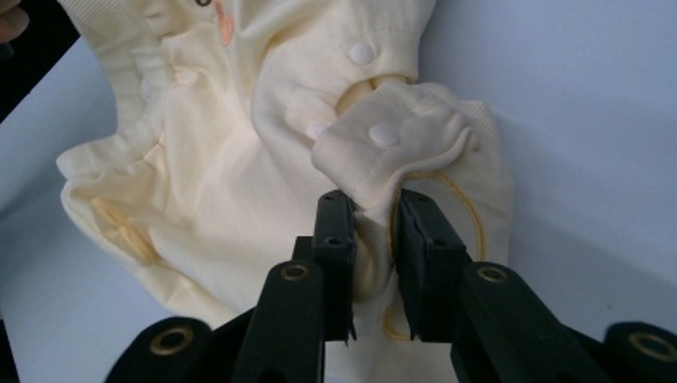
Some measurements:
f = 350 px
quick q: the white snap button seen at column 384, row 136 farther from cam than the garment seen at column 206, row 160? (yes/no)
no
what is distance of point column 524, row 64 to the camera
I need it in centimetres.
18.5 centimetres
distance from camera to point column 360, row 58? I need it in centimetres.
14.3 centimetres
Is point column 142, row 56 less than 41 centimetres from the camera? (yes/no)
yes
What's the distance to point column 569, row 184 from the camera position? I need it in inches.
6.0 inches
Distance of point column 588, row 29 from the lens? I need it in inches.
7.0 inches
